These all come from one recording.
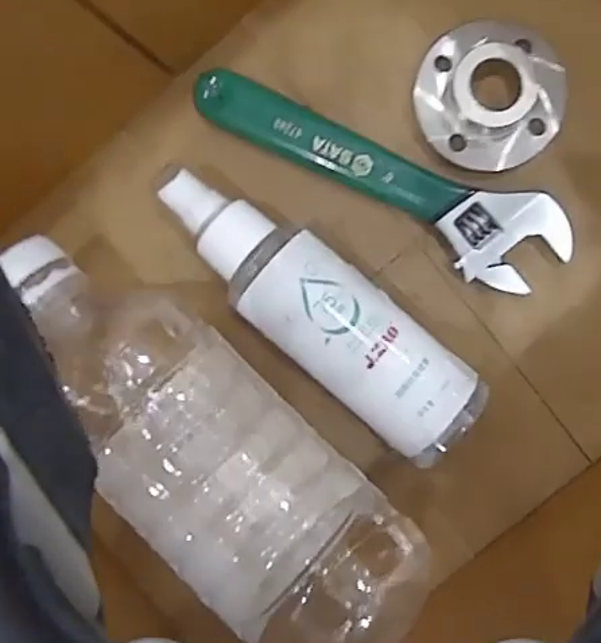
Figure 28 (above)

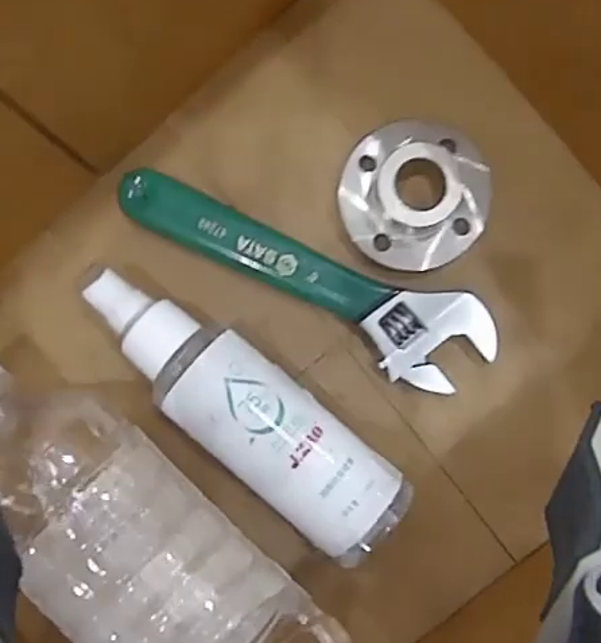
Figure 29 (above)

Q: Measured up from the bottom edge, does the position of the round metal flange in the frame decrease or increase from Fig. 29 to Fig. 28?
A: increase
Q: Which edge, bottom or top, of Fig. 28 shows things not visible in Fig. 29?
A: bottom
